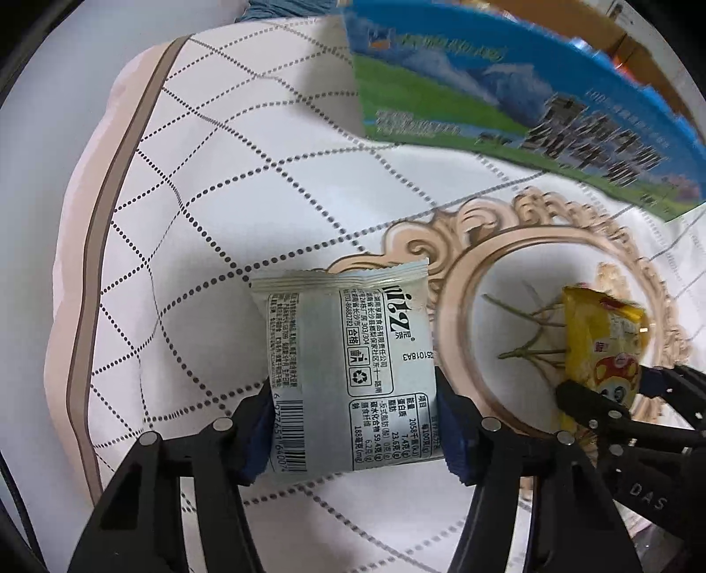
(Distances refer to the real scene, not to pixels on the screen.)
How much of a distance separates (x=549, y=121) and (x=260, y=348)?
0.700 ft

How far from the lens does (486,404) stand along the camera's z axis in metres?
0.13

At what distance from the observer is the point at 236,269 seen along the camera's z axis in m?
0.14

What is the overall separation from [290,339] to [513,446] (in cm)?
8.4

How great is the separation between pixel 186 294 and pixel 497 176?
0.719ft

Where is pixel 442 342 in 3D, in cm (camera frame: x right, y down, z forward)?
(4.8, 2.4, 13.9)

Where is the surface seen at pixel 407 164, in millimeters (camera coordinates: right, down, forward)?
(36, -89, 164)

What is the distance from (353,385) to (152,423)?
138 mm

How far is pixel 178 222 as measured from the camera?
143 mm

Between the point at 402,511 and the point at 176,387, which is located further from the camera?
the point at 176,387

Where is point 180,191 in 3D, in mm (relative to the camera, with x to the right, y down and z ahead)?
(-116, -72, 147)

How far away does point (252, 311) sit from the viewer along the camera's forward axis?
13.5 centimetres

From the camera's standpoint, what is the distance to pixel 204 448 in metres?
0.06

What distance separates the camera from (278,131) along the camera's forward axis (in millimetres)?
153

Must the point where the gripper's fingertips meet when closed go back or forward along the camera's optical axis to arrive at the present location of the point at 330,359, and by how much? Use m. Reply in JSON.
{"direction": "back", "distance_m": 0.036}

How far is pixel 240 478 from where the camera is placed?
6.0 cm

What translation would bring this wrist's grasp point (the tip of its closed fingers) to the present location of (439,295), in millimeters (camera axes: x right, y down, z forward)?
(49, -37, 16)

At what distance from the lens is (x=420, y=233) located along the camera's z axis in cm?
15.5

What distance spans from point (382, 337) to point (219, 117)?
0.20 metres

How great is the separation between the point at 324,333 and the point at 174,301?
0.336 feet

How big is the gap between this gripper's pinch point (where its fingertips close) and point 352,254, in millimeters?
61

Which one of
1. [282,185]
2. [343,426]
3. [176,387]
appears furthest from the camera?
[282,185]

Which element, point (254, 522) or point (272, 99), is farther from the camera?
point (272, 99)

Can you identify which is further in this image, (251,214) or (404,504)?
(251,214)

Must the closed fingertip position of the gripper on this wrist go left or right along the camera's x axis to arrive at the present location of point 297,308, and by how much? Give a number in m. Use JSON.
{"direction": "left", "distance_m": 0.020}

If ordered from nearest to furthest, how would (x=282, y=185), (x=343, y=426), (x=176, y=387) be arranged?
(x=343, y=426) → (x=176, y=387) → (x=282, y=185)

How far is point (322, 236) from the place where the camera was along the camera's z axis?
14.9 cm
